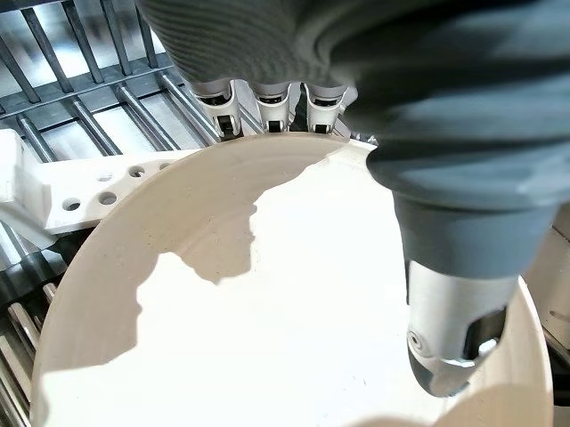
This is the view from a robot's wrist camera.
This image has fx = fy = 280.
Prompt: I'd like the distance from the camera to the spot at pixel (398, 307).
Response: ~14.1 cm

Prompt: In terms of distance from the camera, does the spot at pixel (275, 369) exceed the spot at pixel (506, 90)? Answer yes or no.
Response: Yes

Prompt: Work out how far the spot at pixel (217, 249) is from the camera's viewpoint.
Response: ~15.6 cm

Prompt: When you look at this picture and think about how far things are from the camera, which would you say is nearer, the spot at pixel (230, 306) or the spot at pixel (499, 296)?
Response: The spot at pixel (499, 296)

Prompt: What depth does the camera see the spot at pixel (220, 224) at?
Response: ~15.8 cm

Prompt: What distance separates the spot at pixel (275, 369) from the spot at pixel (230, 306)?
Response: ~3.9 cm

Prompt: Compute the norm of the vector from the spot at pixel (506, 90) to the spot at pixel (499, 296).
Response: ~4.4 cm

